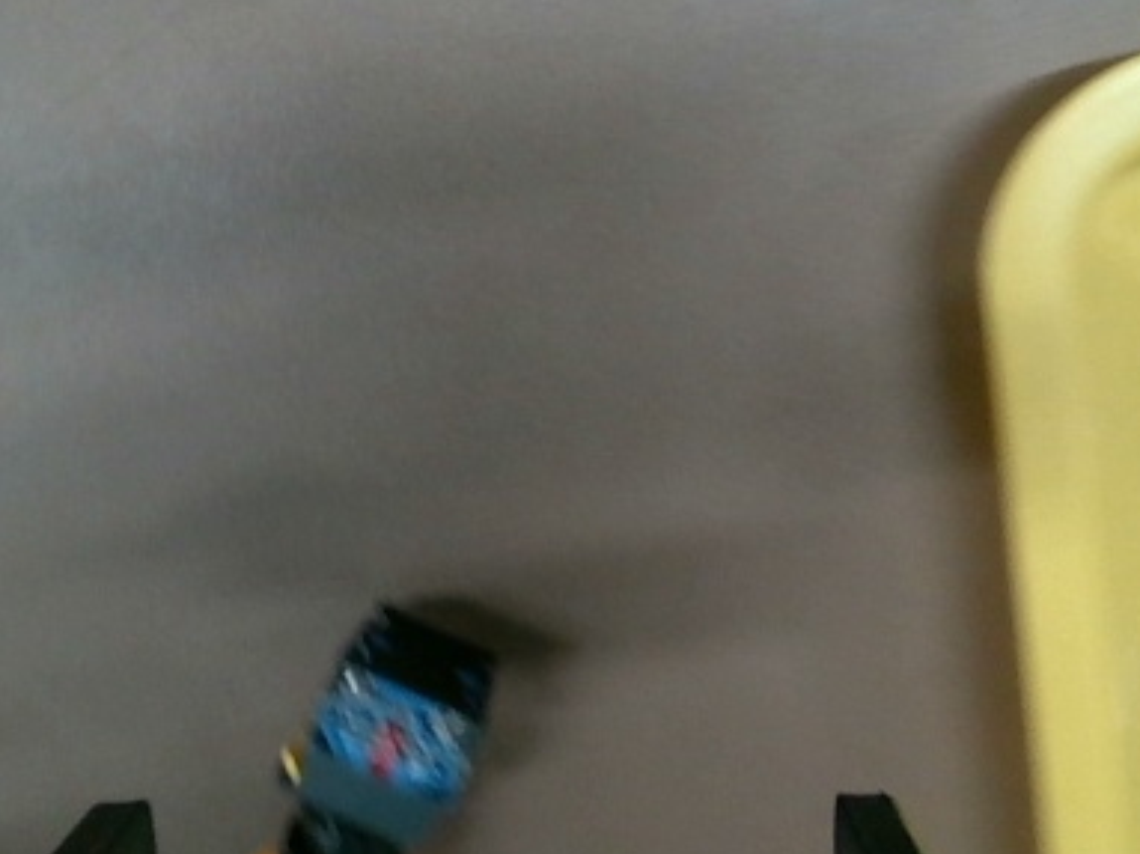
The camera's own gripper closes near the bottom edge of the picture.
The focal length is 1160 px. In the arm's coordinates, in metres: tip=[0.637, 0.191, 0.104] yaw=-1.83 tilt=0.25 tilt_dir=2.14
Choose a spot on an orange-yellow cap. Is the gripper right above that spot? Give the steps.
Orange-yellow cap: pixel (367, 790)
Where the gripper would land: (597, 527)
Error right in the image ≈ -0.049 m
Error up in the image ≈ -0.054 m
Image right, in the arm's axes = (cos(yaw), sin(yaw)) = (cos(-1.83), sin(-1.83)) = (-0.256, -0.967)
Image up, in the arm's axes = (-sin(yaw), cos(yaw)) = (0.967, -0.256)
Move = error right · image right + error up · image up = -0.049 · (-0.256, -0.967) + (-0.054) · (0.967, -0.256) = (-0.040, 0.061) m
Goal = tip + move = (0.637, 0.191) + (-0.040, 0.061) = (0.597, 0.252) m
Distance to move = √((-0.040)² + 0.061²) = 0.073 m
Lined up (within 0.02 m)? 0.073 ≥ 0.02, so no
